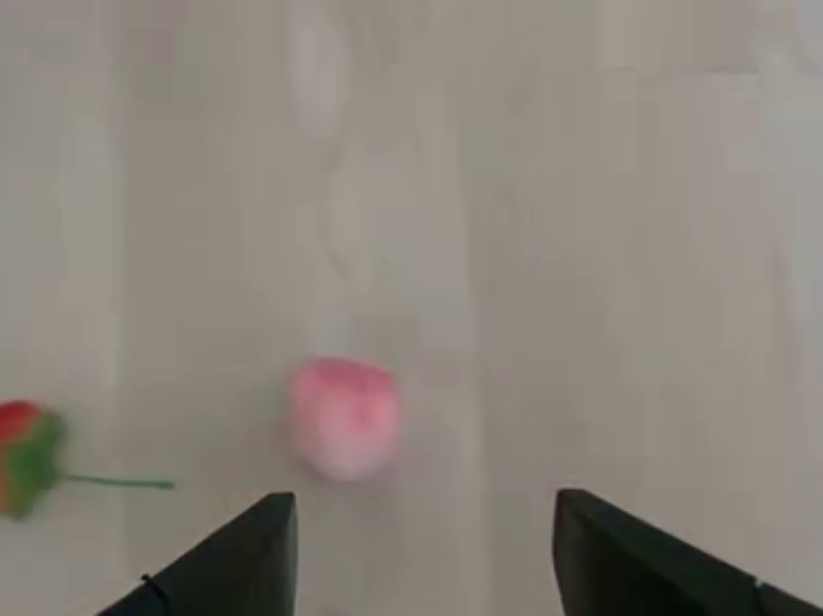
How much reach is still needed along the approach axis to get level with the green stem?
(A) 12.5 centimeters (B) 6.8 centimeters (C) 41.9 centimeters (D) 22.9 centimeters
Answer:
B
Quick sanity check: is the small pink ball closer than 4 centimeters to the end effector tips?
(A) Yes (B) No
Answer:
B
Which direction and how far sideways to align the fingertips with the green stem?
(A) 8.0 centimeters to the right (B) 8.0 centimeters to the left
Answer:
B
